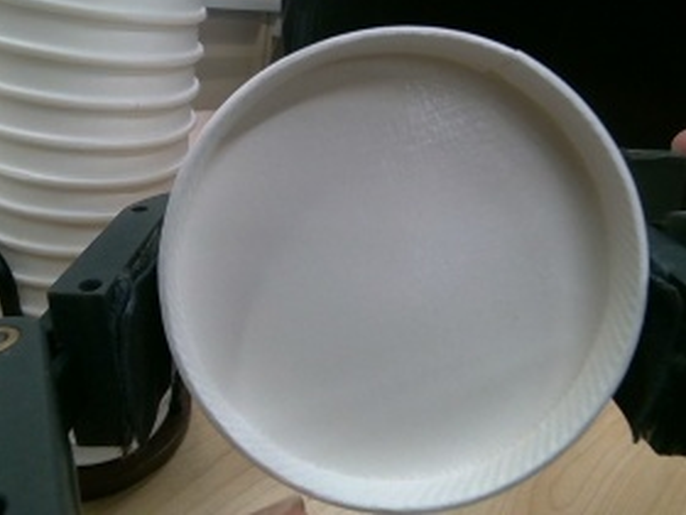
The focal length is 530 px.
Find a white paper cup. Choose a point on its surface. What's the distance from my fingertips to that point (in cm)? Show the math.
Where the fingertips would meet: pixel (358, 256), depth ≈ 11.4 cm
White paper cup: pixel (403, 258), depth ≈ 8.2 cm
Forward = object depth - fingertip depth = 8.2 - 11.4 = -3.2 cm
Right of the fingertips ≈ 0.4 cm
Down from the fingertips ≈ -0.2 cm
Straight-line distance = sqrt(forward^2 + right^2 + down^2) = sqrt((-3.2)^2 + 0.4^2 + (-0.2)^2) = 3.2 cm
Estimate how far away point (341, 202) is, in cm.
8.2
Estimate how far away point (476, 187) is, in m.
0.082
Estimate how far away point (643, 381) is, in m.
0.078
